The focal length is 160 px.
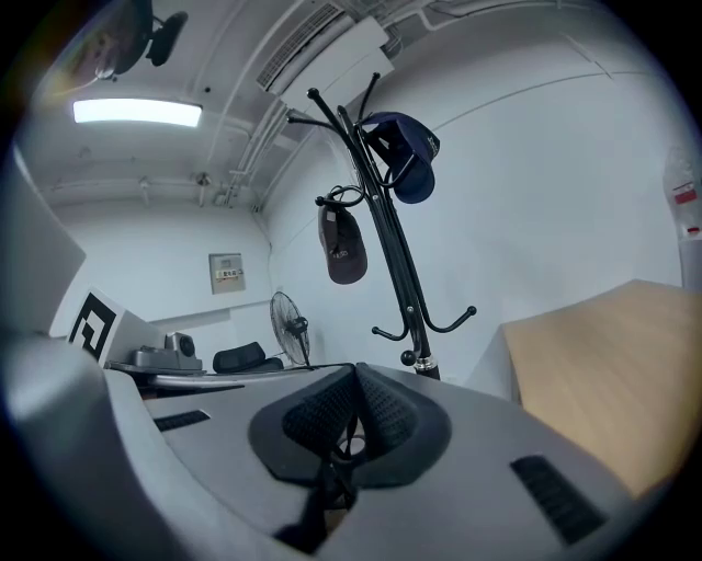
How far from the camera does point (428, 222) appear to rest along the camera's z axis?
3.388 feet

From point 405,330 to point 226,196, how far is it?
3035mm

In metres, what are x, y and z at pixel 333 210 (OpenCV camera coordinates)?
(-0.065, -0.235, 0.518)

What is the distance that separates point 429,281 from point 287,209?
202.0 centimetres

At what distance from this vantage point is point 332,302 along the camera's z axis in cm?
171.2

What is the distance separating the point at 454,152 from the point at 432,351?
4.591 feet

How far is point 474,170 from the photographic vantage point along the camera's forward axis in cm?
79.0

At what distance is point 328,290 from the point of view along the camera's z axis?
173.3cm

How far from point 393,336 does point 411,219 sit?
0.969 m

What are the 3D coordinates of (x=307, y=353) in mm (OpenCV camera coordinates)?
(-515, 796, 1733)

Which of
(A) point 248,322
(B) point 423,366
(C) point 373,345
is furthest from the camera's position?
(A) point 248,322

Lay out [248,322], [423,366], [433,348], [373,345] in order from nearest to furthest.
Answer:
[423,366], [433,348], [373,345], [248,322]

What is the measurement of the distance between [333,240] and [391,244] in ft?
0.795

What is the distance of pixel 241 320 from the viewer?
2061mm

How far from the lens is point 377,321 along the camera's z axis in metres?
1.380

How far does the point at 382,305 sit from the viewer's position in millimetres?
1335

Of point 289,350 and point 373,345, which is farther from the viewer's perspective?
point 289,350

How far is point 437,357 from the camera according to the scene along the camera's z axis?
3.542 ft

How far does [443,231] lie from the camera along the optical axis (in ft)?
3.205

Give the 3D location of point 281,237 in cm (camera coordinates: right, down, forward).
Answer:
(-106.2, -66.0, 227.3)

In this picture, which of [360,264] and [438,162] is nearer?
[360,264]

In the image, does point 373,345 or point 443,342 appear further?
point 373,345

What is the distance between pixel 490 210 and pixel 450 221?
0.260 metres
